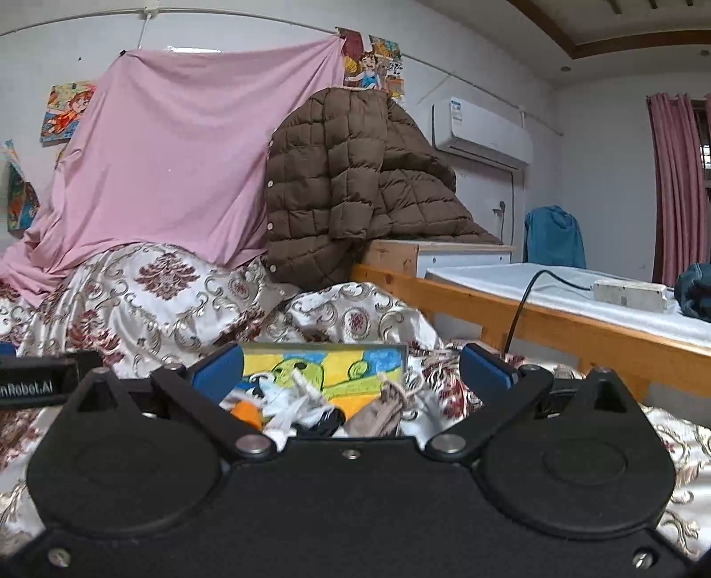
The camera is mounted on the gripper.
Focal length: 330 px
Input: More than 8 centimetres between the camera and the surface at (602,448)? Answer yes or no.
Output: no
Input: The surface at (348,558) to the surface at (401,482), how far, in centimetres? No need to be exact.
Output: The surface at (348,558) and the surface at (401,482) are 2 centimetres apart.
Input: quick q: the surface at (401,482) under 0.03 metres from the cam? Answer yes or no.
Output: no
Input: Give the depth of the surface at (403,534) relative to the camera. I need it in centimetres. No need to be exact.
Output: From the lens, the surface at (403,534) is about 4 centimetres away.
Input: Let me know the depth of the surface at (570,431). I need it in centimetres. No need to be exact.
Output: Along the camera's viewing axis, the surface at (570,431) is 5 centimetres out.
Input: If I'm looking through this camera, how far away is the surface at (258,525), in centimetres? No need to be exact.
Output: Relative to the camera, the surface at (258,525) sits at a depth of 4 centimetres.
